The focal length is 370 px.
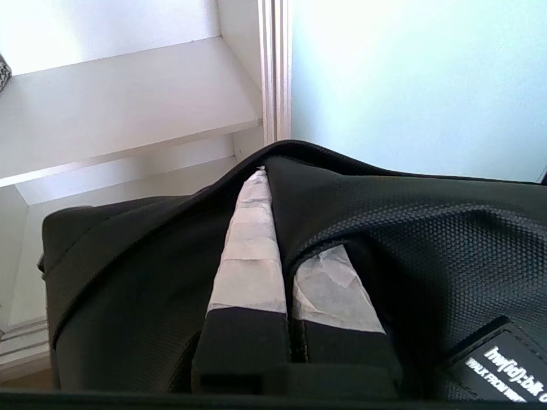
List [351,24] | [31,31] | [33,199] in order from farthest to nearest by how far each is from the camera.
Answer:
1. [33,199]
2. [31,31]
3. [351,24]

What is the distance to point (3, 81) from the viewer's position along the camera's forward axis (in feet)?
2.88

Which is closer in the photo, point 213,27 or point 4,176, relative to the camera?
point 4,176

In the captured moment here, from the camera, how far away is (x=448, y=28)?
0.65 m

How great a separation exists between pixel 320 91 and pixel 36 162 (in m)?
0.57

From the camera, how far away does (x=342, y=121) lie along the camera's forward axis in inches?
28.66

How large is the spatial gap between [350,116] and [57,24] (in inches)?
28.73

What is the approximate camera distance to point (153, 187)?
120.0cm

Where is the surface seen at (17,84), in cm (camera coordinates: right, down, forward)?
(-66.7, -31.5, 89.4)

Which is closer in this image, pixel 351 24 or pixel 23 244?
pixel 351 24

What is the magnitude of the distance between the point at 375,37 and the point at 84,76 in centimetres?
69.7

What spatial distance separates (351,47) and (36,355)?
0.99 meters

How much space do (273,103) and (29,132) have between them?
56.8 cm

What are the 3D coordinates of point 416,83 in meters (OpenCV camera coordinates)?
(0.270, -0.231, 0.717)

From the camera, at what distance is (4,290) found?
3.094 feet

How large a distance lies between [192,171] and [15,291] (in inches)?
25.24

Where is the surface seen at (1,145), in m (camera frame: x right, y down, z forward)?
(-0.591, -0.130, 0.742)

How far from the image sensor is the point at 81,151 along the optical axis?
2.298 feet

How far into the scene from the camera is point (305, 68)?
2.045 feet

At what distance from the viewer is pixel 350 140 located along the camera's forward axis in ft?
2.53

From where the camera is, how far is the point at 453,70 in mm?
720

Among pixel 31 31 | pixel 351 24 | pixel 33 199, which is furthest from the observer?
pixel 33 199

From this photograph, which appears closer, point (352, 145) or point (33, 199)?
point (352, 145)
